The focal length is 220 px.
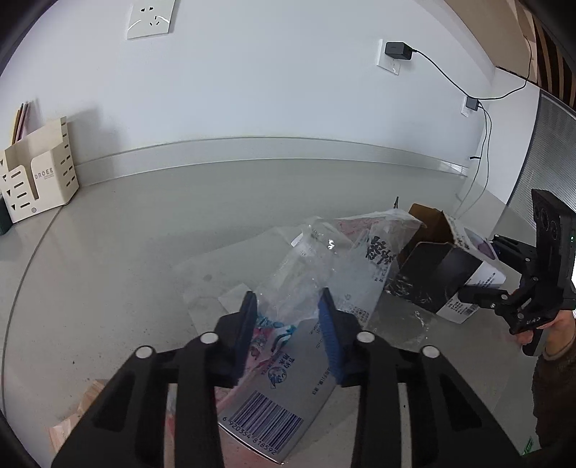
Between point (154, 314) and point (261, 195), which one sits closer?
point (154, 314)

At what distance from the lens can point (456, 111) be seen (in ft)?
1.996

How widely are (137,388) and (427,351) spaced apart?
0.099 m

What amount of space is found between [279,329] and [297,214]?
21.2 centimetres

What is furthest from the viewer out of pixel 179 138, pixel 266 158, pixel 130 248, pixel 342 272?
pixel 266 158

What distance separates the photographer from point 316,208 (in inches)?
12.85

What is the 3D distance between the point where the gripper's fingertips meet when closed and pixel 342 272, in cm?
4.3

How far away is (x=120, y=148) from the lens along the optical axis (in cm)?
32.3

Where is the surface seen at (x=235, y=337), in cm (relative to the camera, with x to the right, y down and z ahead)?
(-2.0, 3.7, 7.8)

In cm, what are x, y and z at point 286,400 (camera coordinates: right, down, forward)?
(-0.1, 7.7, 8.6)

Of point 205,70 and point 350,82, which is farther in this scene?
point 350,82

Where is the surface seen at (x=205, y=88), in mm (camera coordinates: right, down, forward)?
(-160, -293, 332)

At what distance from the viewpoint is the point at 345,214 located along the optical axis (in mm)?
325

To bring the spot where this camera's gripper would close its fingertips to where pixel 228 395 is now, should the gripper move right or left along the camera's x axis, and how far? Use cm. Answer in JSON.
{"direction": "left", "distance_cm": 2.9}

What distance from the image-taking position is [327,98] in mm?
439

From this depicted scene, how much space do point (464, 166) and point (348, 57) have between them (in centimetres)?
94.4

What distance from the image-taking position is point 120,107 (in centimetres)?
27.4

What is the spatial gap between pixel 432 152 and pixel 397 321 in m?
0.828

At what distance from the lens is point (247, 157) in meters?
0.453

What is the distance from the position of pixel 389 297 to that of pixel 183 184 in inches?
13.69

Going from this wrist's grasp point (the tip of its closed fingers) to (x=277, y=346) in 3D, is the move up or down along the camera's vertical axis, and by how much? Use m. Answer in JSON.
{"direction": "down", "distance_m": 0.021}

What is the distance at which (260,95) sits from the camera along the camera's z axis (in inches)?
15.19

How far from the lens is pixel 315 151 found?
512mm

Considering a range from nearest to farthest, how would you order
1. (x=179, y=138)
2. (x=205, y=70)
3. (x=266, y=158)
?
(x=205, y=70) < (x=179, y=138) < (x=266, y=158)

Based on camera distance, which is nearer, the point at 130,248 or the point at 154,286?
the point at 154,286

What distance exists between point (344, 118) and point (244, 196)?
35.9 centimetres

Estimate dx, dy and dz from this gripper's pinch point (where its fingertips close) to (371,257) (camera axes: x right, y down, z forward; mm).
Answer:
(62, -22, 26)
